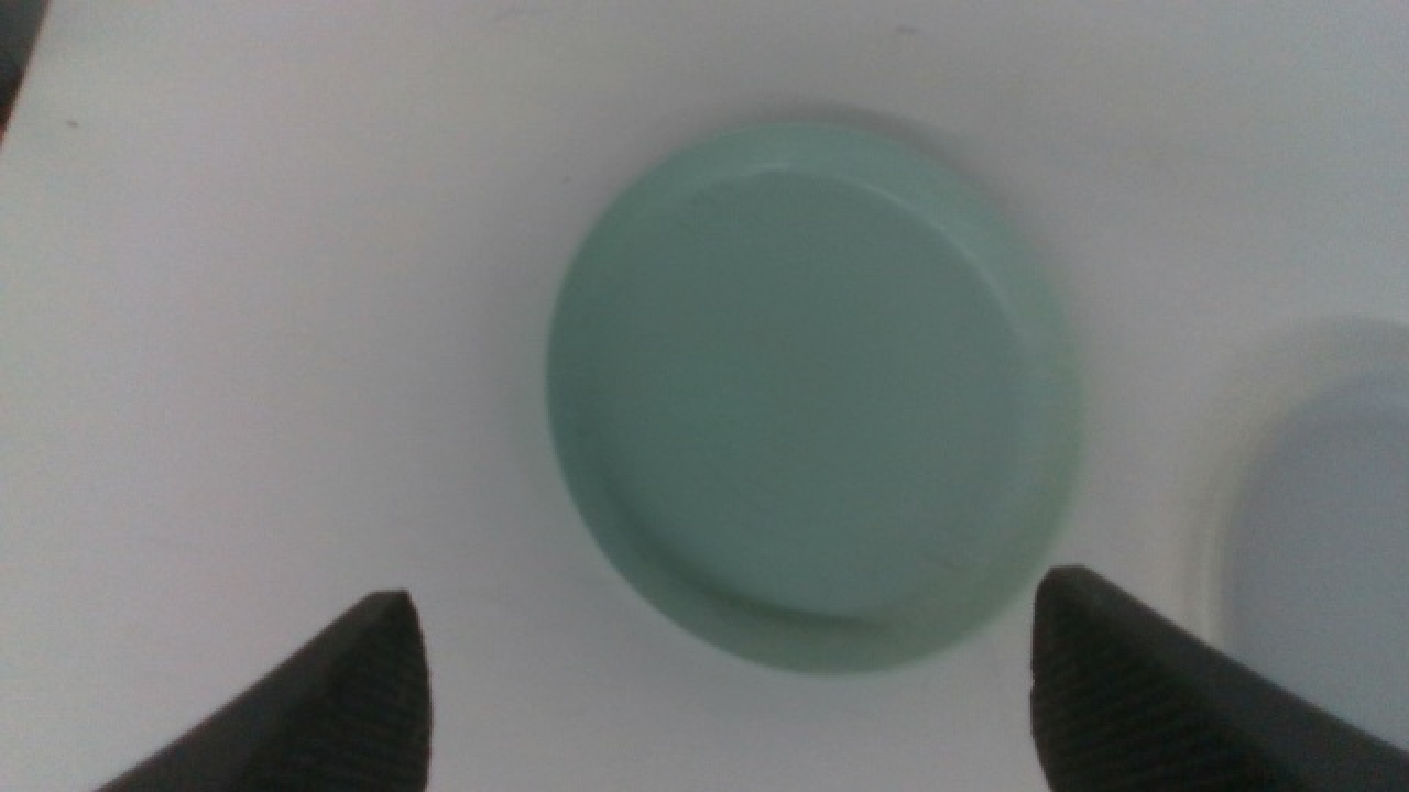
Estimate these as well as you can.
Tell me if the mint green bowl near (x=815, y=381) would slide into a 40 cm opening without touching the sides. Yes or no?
Yes.
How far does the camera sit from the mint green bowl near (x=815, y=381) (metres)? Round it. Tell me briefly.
The mint green bowl near (x=815, y=381) is at a depth of 0.36 m.
